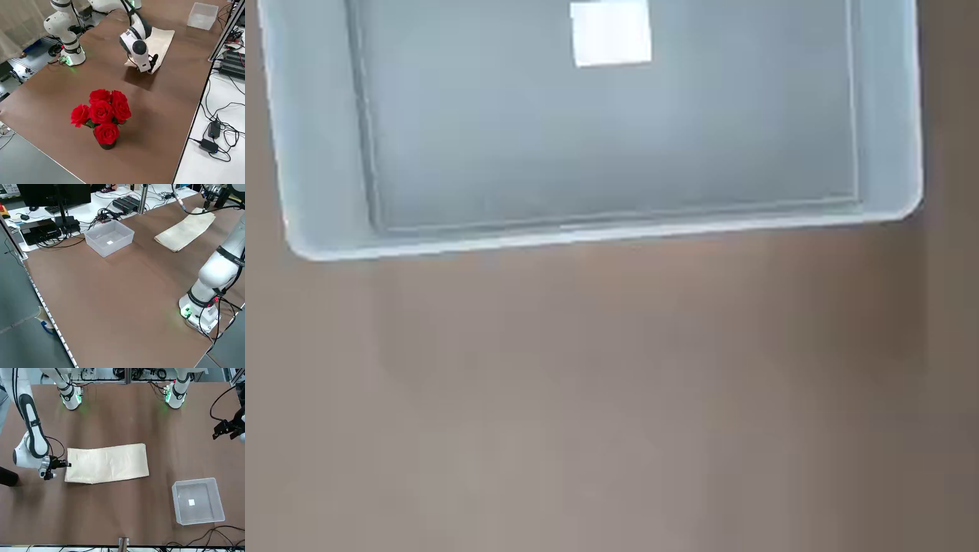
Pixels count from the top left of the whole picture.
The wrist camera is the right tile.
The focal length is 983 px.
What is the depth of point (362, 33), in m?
0.573
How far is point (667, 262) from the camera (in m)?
0.594
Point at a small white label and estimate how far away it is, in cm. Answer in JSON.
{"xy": [612, 31], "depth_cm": 57.6}
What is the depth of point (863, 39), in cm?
57.3
